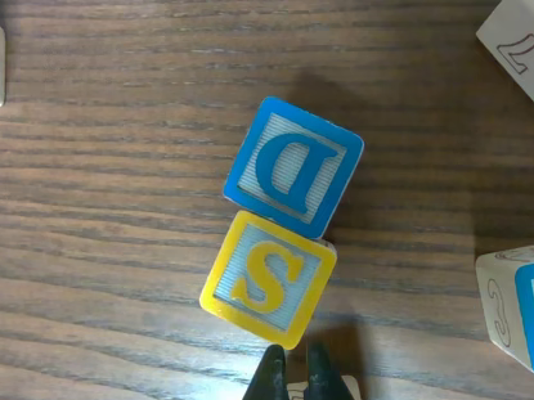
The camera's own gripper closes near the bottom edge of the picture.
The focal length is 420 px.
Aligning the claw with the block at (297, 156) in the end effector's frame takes 0.004 metres right and 0.043 metres up.
